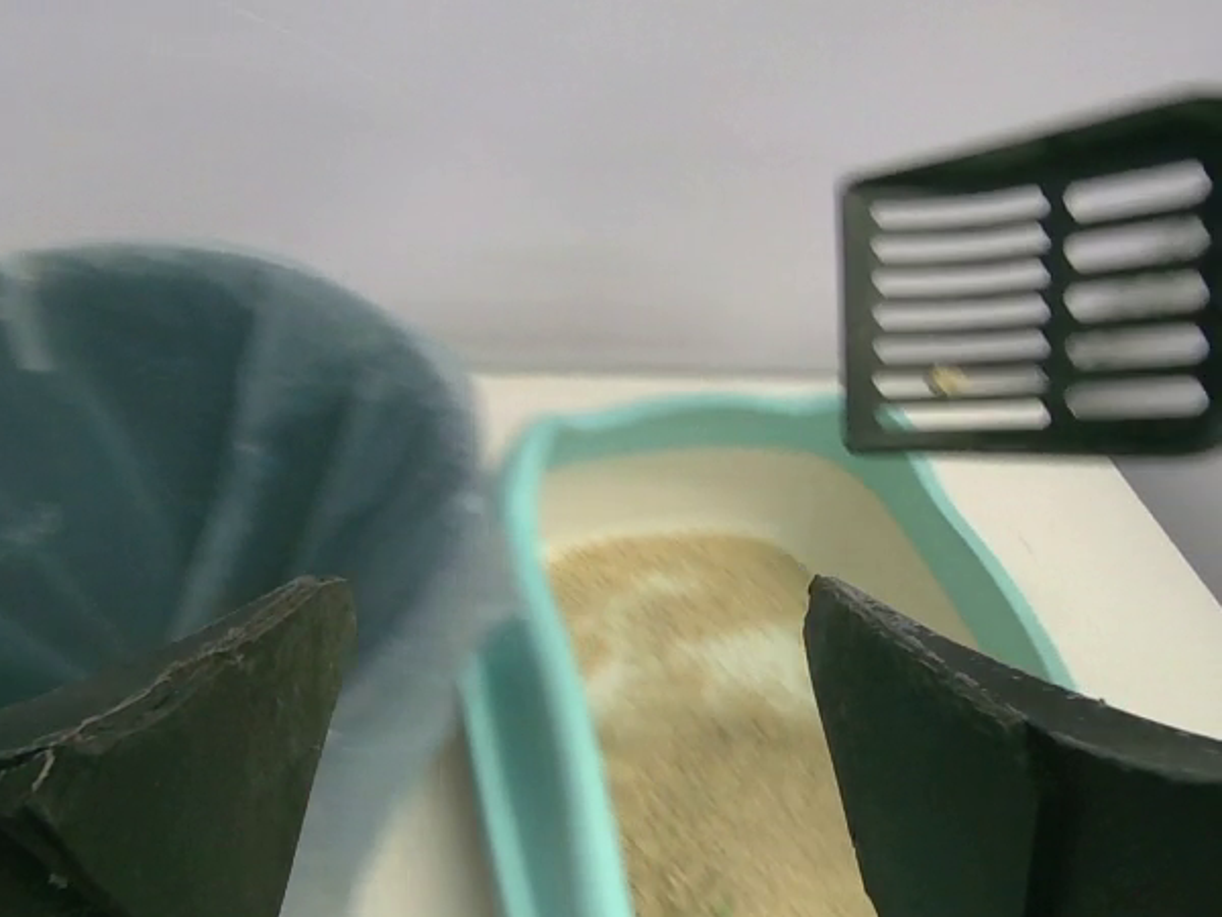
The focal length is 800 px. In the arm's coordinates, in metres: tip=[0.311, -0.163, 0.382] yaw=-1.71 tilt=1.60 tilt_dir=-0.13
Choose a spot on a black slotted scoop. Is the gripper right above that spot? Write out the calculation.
Black slotted scoop: at (1033, 280)
Spot straight below the gripper: below the picture
Gap right in the picture ≈ 0.148 m
Gap up in the picture ≈ 0.136 m
Picture right, in the arm's axes = (cos(yaw), sin(yaw)) = (cos(-1.71), sin(-1.71)) = (-0.139, -0.990)
Picture up, in the arm's axes = (-sin(yaw), cos(yaw)) = (0.990, -0.139)
Move = gap right · picture right + gap up · picture up = 0.148 · (-0.139, -0.990) + 0.136 · (0.990, -0.139) = (0.114, -0.165) m
New position = tip + move = (0.311, -0.163) + (0.114, -0.165) = (0.425, -0.328) m
Length of the move = √(0.114² + (-0.165)²) = 0.201 m
Lined up (within 0.02 m)? 0.201 ≥ 0.02, so no
